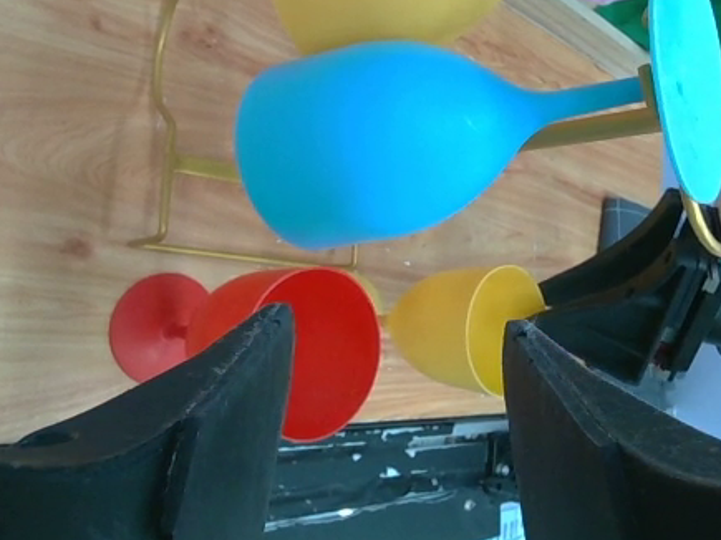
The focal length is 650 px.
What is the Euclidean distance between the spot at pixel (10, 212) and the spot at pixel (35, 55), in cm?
9.5cm
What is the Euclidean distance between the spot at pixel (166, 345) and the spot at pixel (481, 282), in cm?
21.0cm
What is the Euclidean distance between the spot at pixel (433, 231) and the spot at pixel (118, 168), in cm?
28.7cm
